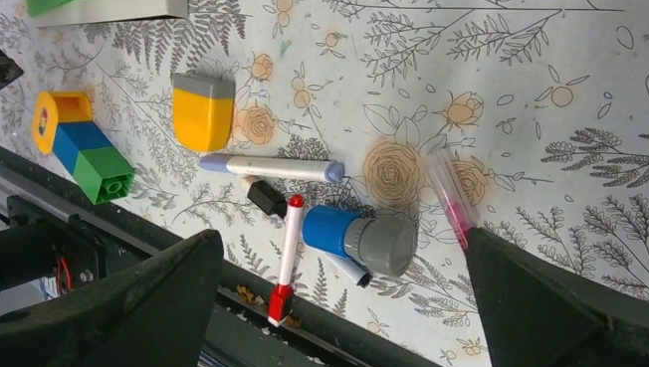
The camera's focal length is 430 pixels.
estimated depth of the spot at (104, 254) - 455 millimetres
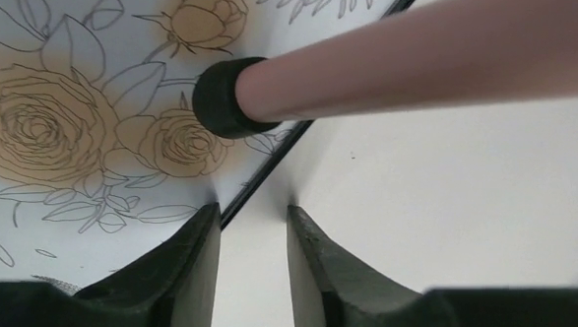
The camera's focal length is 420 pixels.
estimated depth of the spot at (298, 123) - 131 millimetres
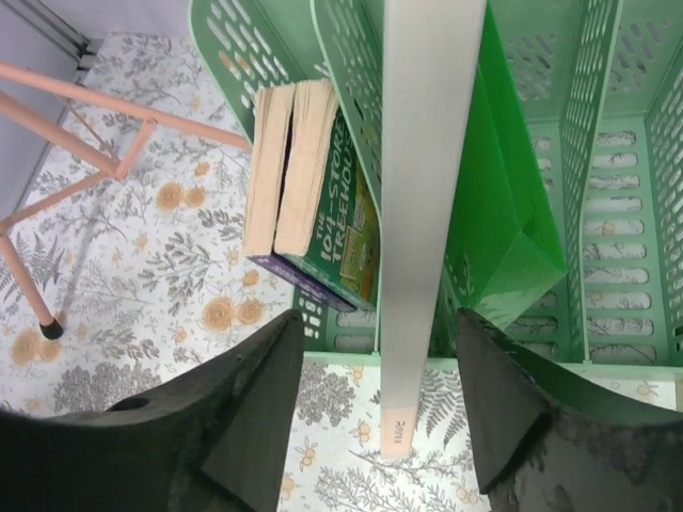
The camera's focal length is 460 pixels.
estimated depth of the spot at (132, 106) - 477 millimetres
